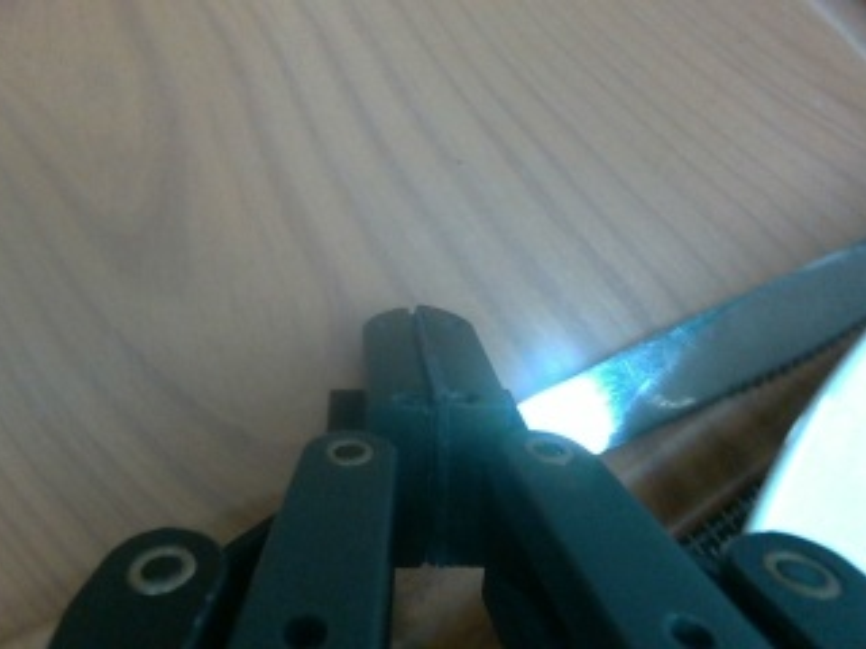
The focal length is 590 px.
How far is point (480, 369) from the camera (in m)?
0.081
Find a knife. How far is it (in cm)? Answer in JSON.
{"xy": [748, 339], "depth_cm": 11.0}
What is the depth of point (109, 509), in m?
0.112
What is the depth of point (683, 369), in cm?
11.0
